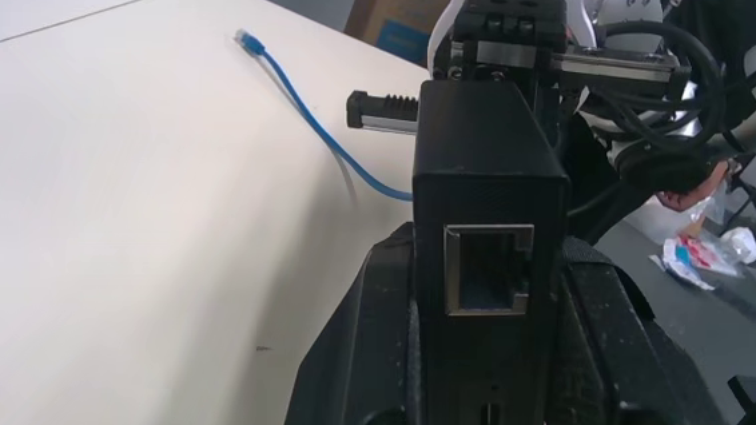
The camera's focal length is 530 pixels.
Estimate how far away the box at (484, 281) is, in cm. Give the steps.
Real size ≈ 1.9 cm
Edge pixels: (414, 281), (552, 281)
Apparent size = 552 - 414 = 138 px
Depth = focal length × real size / apparent size = 530 × 1.9 / 138 = 7.3 cm
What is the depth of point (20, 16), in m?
0.380
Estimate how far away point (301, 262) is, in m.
0.290
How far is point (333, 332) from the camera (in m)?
0.071
